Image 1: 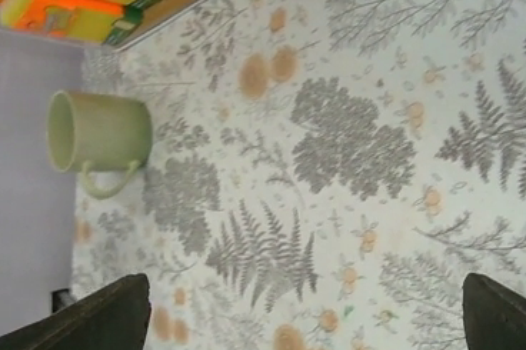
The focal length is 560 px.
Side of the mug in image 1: left.
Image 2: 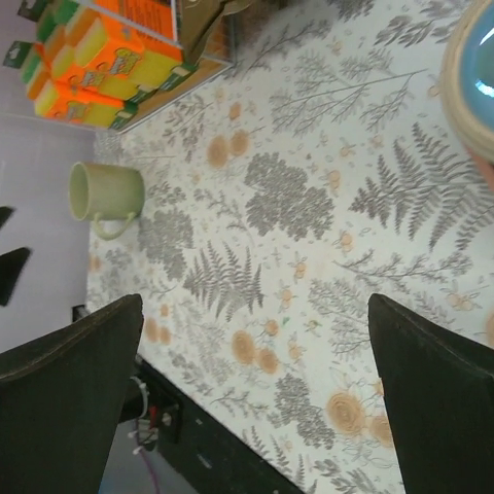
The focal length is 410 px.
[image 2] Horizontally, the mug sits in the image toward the left.
